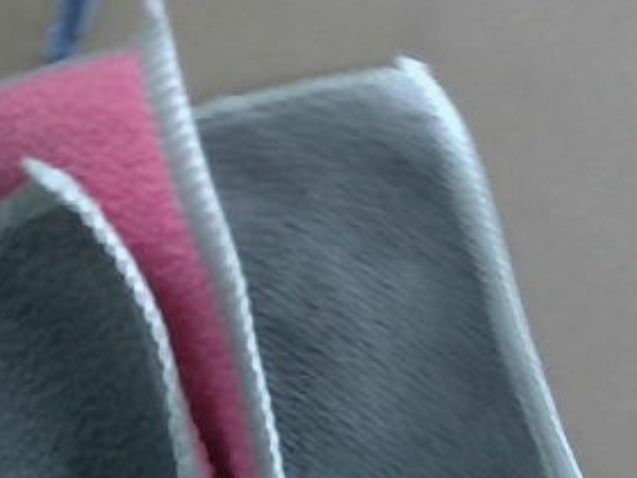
### Compute the norm of the vector from the spot at (139, 149) to the spot at (369, 267). In m, please. No need to be exact.
0.05

### The spot at (103, 58) is how far from the camera (m)? No need to be exact.
0.21

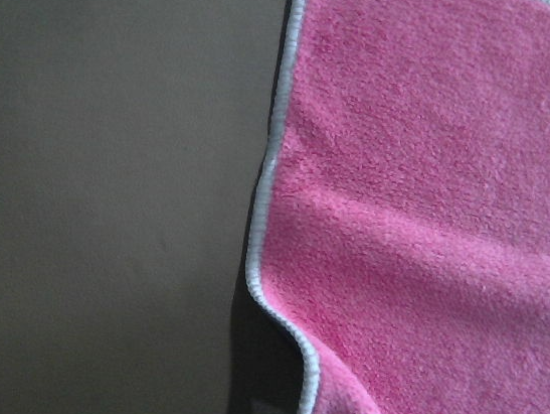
### Compute the norm of the vector from the spot at (481, 53) to the spot at (165, 121). In m, please. No need to be exact.
0.15

### The spot at (282, 406) is how far from the camera (m)? No need to be exact.
0.18

